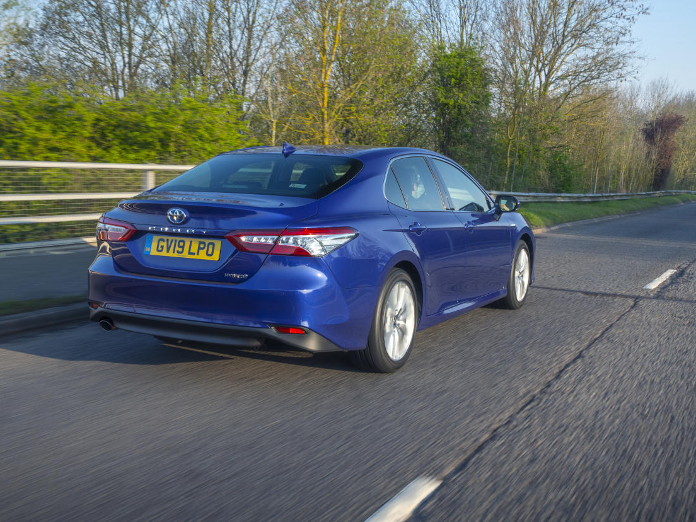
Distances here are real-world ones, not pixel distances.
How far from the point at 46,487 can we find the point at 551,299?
20.3 feet

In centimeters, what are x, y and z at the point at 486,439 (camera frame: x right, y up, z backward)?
(70, -90, -352)

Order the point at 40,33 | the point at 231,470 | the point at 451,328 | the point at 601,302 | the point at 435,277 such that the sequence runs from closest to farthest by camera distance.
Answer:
the point at 231,470 → the point at 435,277 → the point at 451,328 → the point at 601,302 → the point at 40,33

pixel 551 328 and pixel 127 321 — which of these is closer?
pixel 127 321

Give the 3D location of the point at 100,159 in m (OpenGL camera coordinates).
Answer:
(-3.84, 1.58, -10.88)

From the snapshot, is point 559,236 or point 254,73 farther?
point 254,73

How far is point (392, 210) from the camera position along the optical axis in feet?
15.7

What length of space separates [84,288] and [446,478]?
4.82m

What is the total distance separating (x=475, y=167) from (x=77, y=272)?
88.0 feet

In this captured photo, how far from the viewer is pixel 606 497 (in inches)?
113

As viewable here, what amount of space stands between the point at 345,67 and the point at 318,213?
16.6 metres

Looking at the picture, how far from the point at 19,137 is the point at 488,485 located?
8965 millimetres

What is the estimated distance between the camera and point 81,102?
1058 cm

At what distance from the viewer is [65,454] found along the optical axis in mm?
3188

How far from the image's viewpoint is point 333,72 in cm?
1909

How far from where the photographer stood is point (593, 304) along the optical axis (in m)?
7.60

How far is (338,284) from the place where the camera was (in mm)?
4087

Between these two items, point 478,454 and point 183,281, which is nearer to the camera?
point 478,454

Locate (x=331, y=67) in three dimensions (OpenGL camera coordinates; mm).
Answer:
(-415, 4826, -17367)

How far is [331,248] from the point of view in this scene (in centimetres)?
406

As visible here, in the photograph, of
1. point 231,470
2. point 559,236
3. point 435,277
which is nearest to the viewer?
point 231,470

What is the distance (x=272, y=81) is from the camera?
24679 mm

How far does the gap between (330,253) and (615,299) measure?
5063mm
